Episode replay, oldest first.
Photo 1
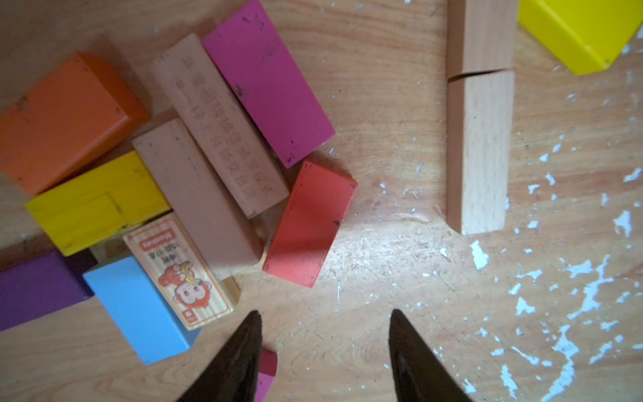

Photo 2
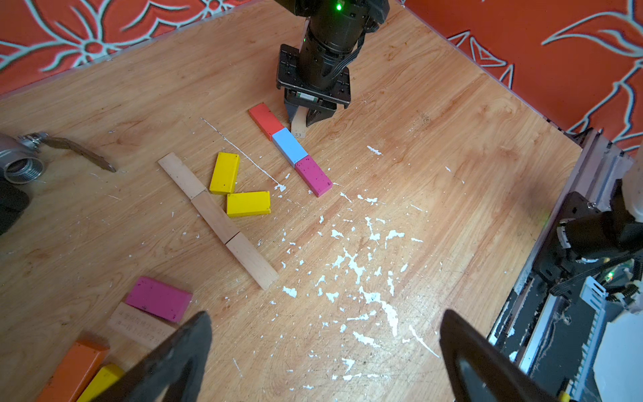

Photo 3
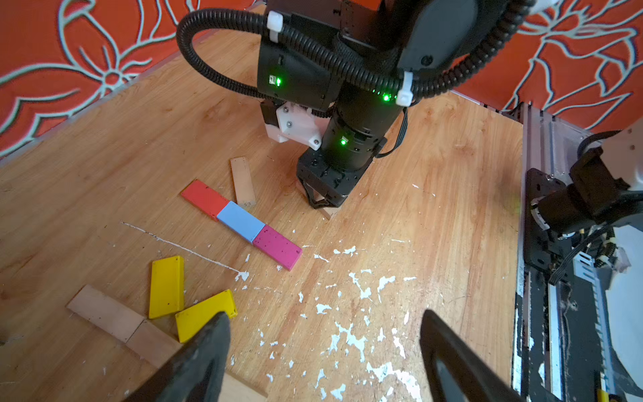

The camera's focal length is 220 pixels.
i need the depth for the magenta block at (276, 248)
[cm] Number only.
29.2
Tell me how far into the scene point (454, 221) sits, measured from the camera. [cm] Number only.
36.8
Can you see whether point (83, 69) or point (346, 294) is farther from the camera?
point (83, 69)
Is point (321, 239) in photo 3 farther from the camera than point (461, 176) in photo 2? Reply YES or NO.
NO
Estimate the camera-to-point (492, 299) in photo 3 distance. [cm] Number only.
31.6
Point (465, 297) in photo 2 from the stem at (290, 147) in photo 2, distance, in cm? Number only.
33.5
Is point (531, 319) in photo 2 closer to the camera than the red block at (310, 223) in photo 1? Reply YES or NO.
NO
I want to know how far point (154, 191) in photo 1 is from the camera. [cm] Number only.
10.6
